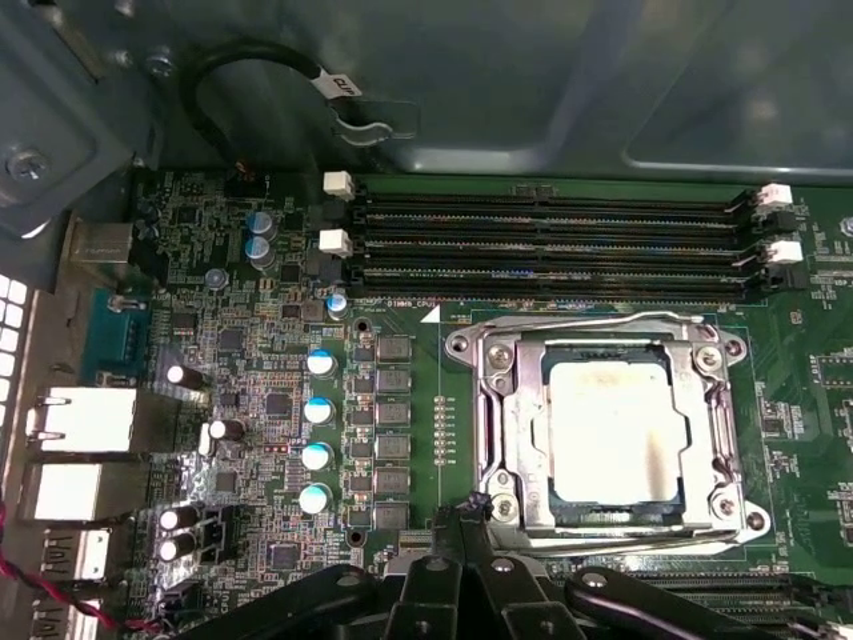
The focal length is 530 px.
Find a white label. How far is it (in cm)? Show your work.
Location: (336, 86)
Opposite edges: (312, 82), (360, 91)
Span in the image = sqrt((360 - 312)**2 + (91 - 82)**2) = 49 px
Physical span ~ 1.4 cm
Distance = focal length * physical span / span in the image = 530 * 1.4 / 49 = 15.1 cm
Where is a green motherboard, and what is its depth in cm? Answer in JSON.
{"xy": [249, 332], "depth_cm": 17.6}
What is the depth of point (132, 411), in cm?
14.1
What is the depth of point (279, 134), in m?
0.171
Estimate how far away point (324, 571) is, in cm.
10.5
